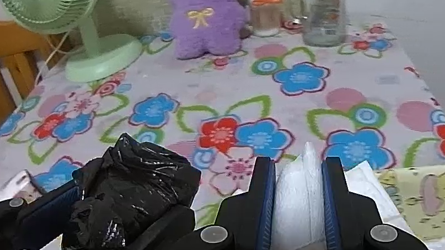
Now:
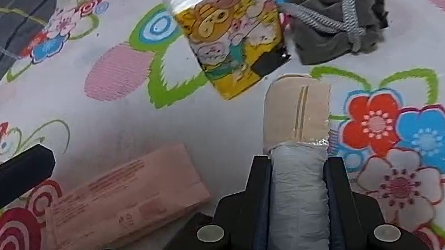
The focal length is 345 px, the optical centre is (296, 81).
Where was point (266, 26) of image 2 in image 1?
hidden
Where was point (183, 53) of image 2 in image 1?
hidden
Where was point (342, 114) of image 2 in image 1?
out of view
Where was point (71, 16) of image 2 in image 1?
out of view
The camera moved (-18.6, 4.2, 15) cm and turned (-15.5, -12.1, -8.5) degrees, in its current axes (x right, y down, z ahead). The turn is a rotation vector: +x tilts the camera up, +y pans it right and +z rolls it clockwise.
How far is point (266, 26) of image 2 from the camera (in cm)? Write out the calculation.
In image 1: hidden, so can't triangulate
Estimated depth ≈ 17.8 cm
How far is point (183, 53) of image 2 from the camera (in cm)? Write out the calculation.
In image 1: hidden, so can't triangulate
Estimated depth ≈ 22.8 cm
